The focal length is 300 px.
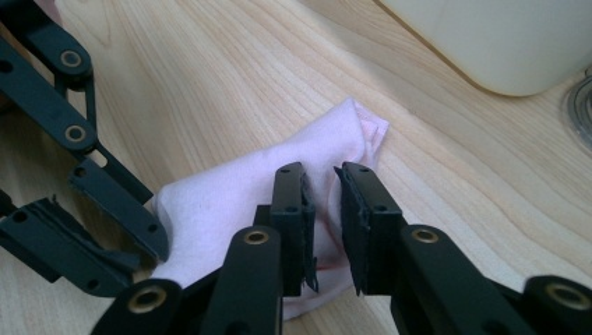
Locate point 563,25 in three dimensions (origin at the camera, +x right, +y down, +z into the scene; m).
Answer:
(0.101, -0.054, 0.114)

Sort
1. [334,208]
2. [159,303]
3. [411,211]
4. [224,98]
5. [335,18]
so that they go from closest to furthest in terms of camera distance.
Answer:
[159,303] → [334,208] → [411,211] → [224,98] → [335,18]

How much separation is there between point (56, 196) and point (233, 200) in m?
0.089

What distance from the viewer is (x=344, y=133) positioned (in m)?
0.104

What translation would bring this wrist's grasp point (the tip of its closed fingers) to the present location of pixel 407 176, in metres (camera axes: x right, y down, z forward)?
(0.040, -0.002, 0.021)

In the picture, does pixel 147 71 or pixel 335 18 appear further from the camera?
pixel 335 18

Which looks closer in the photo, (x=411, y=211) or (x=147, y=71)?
(x=411, y=211)

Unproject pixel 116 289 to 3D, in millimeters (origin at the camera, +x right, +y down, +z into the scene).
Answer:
(-56, 38, 94)

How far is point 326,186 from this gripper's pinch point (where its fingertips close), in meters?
0.016

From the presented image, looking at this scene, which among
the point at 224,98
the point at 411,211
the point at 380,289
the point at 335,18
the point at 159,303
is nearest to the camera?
the point at 159,303

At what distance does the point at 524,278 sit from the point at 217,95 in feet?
0.506

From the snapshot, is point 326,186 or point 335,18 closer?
point 326,186

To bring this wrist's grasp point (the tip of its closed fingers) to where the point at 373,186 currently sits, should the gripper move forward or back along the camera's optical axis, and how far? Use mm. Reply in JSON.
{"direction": "back", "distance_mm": 32}

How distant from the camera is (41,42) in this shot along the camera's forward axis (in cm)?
9.5

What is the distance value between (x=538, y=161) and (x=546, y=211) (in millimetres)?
25

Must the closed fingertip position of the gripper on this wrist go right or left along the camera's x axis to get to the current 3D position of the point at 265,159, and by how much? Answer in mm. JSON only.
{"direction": "left", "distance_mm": 18}

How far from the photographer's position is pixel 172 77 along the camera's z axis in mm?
161

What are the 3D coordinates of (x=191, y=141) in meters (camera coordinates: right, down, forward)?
(-0.048, -0.012, 0.142)

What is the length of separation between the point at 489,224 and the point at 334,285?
0.072m

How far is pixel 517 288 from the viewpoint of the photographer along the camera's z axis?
111mm

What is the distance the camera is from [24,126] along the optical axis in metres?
0.146

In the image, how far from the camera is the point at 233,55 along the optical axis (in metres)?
0.169

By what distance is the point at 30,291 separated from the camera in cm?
11.1

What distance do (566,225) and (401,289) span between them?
0.337ft

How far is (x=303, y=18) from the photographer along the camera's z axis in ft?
0.606

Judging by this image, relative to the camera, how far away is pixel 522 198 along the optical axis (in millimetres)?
128

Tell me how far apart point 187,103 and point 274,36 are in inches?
2.58
